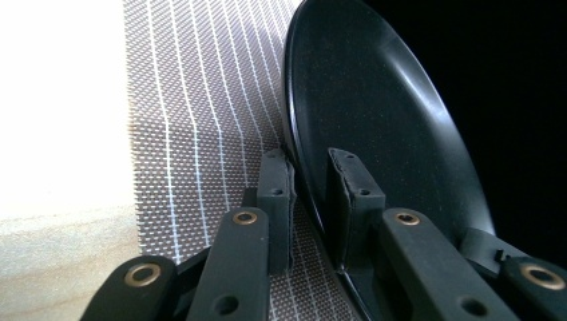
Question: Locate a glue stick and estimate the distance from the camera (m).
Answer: I don't see any glue stick in this image.

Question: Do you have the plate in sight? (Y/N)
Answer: Y

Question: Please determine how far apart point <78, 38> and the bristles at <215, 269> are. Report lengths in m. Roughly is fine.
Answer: I can't see the bristles here.

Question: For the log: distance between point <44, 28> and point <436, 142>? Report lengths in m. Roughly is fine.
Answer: 0.25 metres

